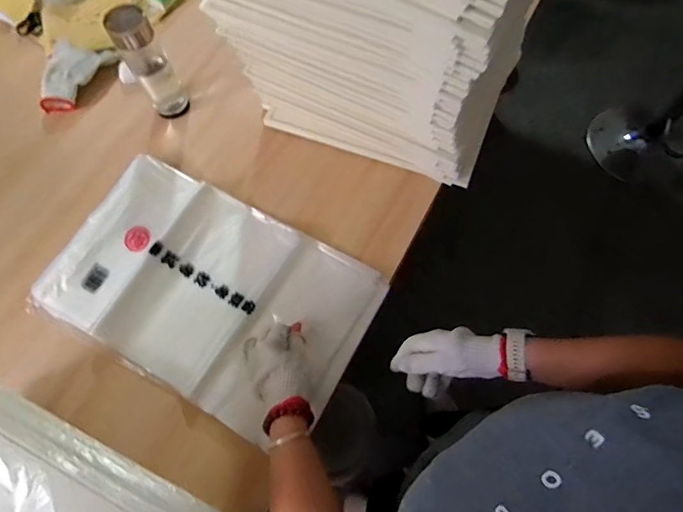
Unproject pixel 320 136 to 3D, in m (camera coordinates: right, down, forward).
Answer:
(-0.039, -0.216, 0.780)

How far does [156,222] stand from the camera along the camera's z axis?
0.711 m

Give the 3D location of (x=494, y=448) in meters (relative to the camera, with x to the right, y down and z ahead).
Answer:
(0.110, 0.138, 0.308)

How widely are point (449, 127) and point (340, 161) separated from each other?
0.241 meters

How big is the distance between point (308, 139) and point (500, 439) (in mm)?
613

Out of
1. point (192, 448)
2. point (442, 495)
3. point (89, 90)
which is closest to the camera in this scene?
point (442, 495)

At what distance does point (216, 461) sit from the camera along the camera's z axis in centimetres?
58.7

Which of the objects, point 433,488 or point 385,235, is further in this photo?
point 385,235

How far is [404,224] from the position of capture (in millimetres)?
691

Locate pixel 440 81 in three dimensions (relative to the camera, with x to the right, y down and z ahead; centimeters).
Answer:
(11.2, -19.9, 49.2)

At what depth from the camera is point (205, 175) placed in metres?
0.763

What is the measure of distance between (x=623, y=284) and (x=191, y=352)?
1631 millimetres

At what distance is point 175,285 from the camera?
2.199 ft

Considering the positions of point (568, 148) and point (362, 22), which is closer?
point (362, 22)

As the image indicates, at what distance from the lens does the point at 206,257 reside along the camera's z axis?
2.235 feet

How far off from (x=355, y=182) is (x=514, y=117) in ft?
3.759

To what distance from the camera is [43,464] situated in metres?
0.411

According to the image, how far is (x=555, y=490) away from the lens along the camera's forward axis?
0.265 metres

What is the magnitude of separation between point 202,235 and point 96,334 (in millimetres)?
208

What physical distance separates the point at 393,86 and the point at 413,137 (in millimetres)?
101

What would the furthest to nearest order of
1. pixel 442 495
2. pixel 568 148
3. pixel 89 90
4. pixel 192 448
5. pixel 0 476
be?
1. pixel 568 148
2. pixel 89 90
3. pixel 192 448
4. pixel 0 476
5. pixel 442 495

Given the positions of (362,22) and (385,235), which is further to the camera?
(385,235)

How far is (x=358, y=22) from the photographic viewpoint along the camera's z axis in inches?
19.23
